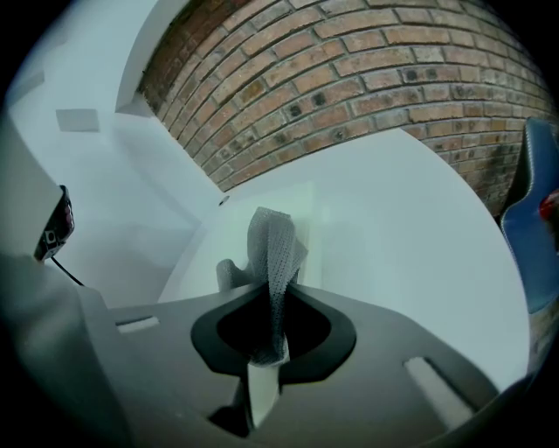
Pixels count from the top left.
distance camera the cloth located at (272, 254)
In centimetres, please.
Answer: 10.5 centimetres
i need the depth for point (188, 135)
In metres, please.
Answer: 0.444 metres
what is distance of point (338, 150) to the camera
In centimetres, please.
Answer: 35.0 centimetres
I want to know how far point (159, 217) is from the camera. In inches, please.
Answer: 16.9 inches
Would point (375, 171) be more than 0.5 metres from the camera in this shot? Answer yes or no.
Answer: no
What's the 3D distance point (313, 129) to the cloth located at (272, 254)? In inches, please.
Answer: 16.5 inches
